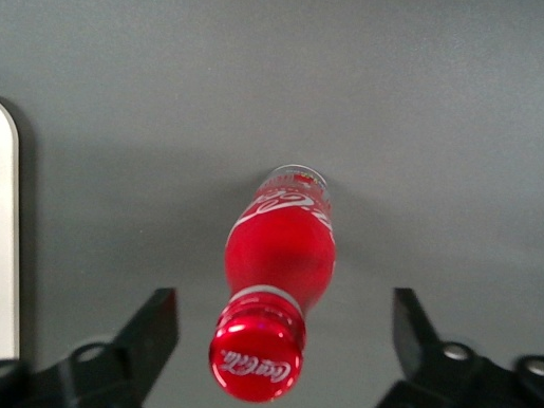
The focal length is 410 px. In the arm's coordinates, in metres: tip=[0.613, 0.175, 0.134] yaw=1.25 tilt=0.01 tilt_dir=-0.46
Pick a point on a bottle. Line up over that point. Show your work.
Bottle: at (278, 297)
Going straight down, the gripper lands at: (280, 299)
Gap right in the picture ~ 0.001 m
Gap up in the picture ~ 0.012 m
Picture right, in the arm's axes = (cos(yaw), sin(yaw)) = (cos(1.25), sin(1.25)) = (0.315, 0.949)
Picture up, in the arm's axes = (-sin(yaw), cos(yaw)) = (-0.949, 0.315)
Move = gap right * picture right + gap up * picture up = 0.001 * (0.315, 0.949) + 0.012 * (-0.949, 0.315) = (-0.011, 0.005) m
Goal = tip + move = (0.613, 0.175) + (-0.011, 0.005) = (0.602, 0.180) m
Distance to move = sqrt((-0.011)**2 + 0.005**2) = 0.012 m
Already lined up (within 0.02 m)? 0.012 < 0.02, so yes
